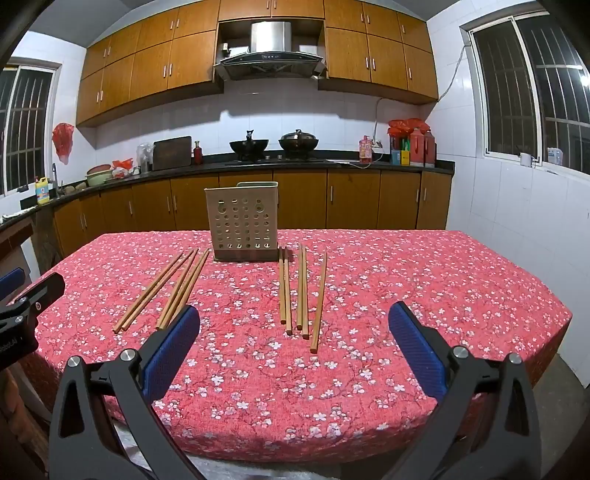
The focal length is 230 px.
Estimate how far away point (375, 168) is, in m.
1.554
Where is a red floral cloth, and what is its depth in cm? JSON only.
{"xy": [250, 394], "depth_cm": 17.4}
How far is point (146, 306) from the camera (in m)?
0.283
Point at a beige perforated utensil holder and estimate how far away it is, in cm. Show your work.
Position in the image: (242, 214)
Opposite edges: (209, 222), (277, 221)
Apparent span = √((277 - 209)² + (222 - 221)²) = 68 px
True span ≈ 12.9 cm
Distance from the camera = focal length × true span / apparent span = 230 × 12.9 / 68 = 43.6 cm
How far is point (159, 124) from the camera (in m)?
1.766
